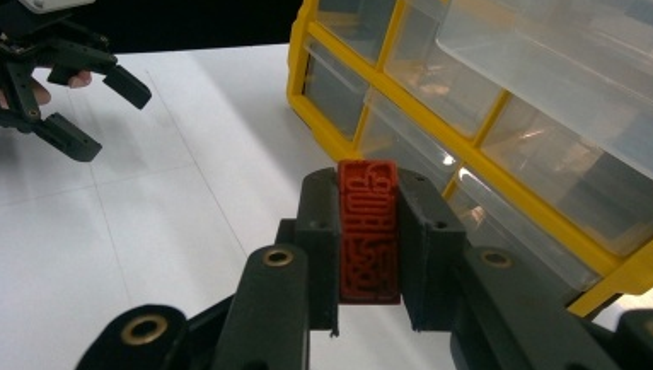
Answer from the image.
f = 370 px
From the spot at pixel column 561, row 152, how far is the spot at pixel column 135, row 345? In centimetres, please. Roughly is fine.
approx 26 cm
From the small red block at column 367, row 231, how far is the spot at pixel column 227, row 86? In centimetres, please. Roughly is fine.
approx 45 cm
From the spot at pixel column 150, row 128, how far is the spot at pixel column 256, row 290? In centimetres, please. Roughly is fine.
approx 39 cm
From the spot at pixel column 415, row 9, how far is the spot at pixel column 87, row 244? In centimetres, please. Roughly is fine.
approx 32 cm
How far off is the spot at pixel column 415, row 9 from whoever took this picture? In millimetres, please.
Depth: 297 mm.
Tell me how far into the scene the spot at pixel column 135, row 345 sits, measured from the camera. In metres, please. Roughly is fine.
Depth: 0.05 m.
